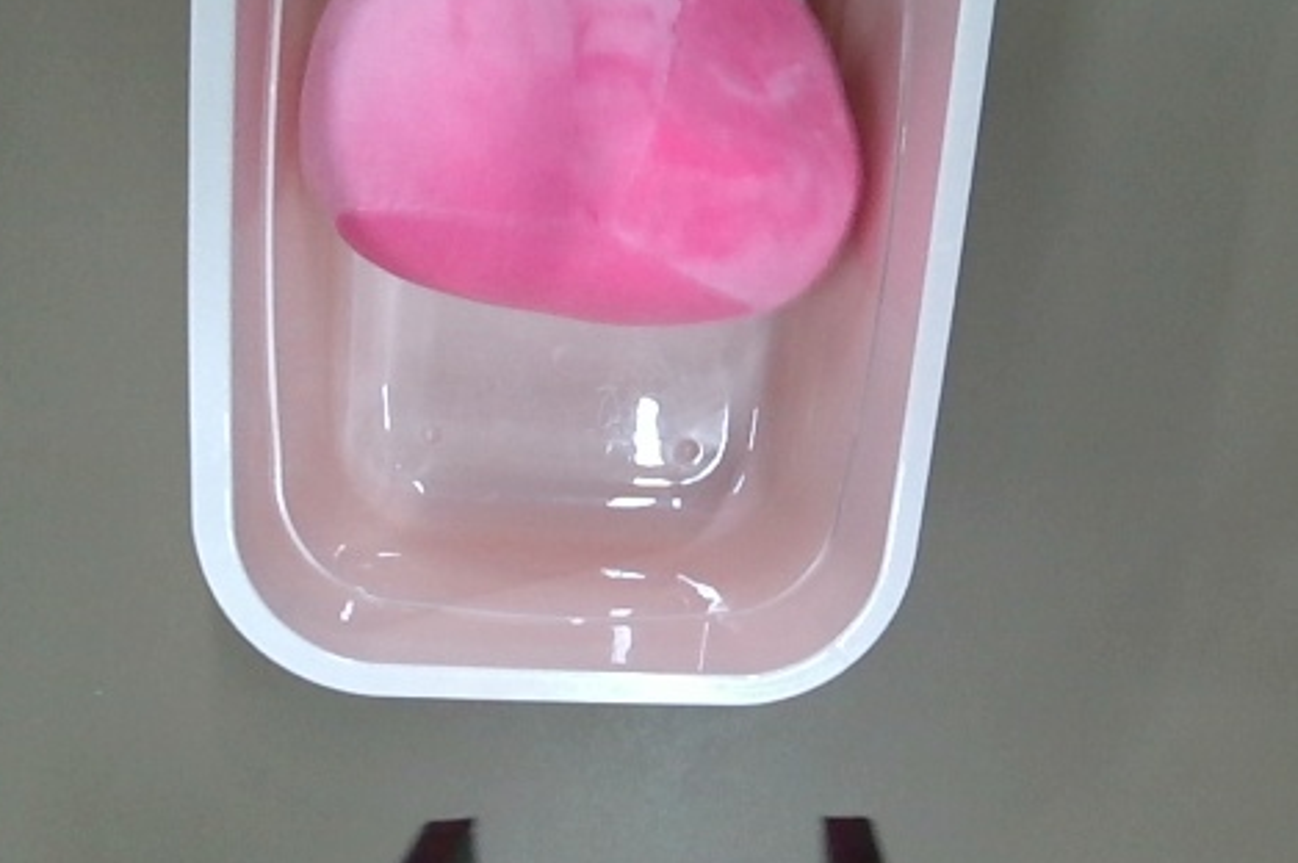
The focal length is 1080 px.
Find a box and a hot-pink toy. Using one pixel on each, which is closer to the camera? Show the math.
Box: at (463, 502), depth: about 47.3 cm
Hot-pink toy: at (574, 109), depth: about 32.9 cm
Compare the depths: 32.9 < 47.3
Closer to the camera: hot-pink toy
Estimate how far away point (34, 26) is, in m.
0.411
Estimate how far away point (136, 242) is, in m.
0.433
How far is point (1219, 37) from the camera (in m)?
0.489
